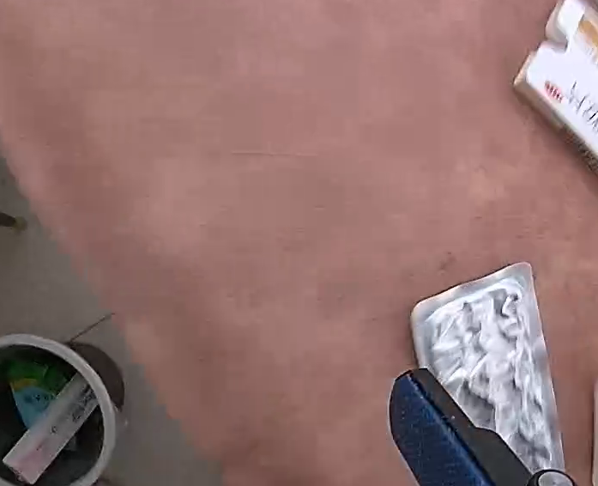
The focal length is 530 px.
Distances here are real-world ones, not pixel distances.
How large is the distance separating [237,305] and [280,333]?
2.1 centimetres

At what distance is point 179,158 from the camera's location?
0.672 feet

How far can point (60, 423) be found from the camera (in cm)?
67.2

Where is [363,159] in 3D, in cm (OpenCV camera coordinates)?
(2.7, -3.3, 21.4)

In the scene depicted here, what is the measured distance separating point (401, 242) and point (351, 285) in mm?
27

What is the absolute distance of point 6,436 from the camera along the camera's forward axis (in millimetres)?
674

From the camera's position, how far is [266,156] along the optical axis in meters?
0.21

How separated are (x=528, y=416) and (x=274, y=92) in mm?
176

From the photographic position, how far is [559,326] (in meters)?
0.22

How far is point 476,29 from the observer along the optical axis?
0.23 meters

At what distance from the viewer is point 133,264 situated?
0.660 ft

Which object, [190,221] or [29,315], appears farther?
[29,315]

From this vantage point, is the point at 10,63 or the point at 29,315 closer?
the point at 10,63

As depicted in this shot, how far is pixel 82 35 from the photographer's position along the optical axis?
20.3cm

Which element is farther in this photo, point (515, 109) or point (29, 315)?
point (29, 315)

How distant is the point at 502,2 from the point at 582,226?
0.367 feet

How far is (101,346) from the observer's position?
886mm

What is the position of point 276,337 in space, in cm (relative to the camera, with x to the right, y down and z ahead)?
(-0.8, 3.7, 20.5)

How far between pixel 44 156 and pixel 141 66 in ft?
0.18

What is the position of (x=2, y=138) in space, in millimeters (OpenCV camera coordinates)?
(-126, -45, 198)

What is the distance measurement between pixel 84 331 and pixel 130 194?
30.27 inches
